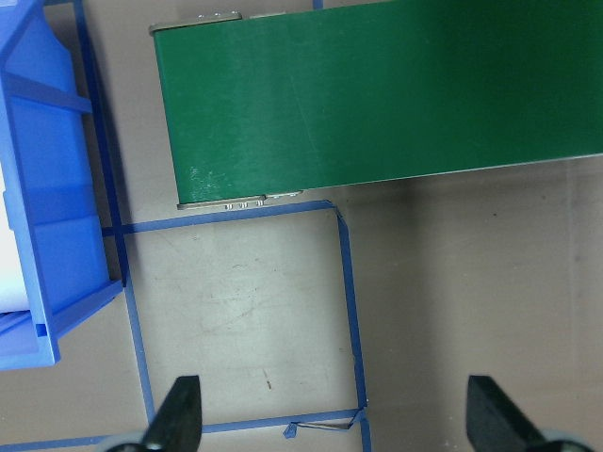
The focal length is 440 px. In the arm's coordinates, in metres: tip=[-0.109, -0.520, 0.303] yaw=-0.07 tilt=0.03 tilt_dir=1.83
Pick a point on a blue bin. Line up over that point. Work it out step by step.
Blue bin: at (61, 284)
Where the gripper would land: (320, 256)
Offset right in the image ≈ -0.227 m
Offset up in the image ≈ -0.007 m
Image right, in the arm's axes = (cos(yaw), sin(yaw)) = (cos(-0.07), sin(-0.07)) = (0.998, -0.070)
Image up, in the arm's axes = (-sin(yaw), cos(yaw)) = (0.070, 0.998)
Move = offset right * image right + offset up * image up = -0.227 * (0.998, -0.070) + (-0.007) * (0.070, 0.998) = (-0.227, 0.009) m
Target = tip + move = (-0.109, -0.520) + (-0.227, 0.009) = (-0.336, -0.511) m
Length of the move = sqrt((-0.227)^2 + 0.009^2) = 0.227 m
Lined up to begin with (within 0.02 m)? 0.227 >= 0.02, so no
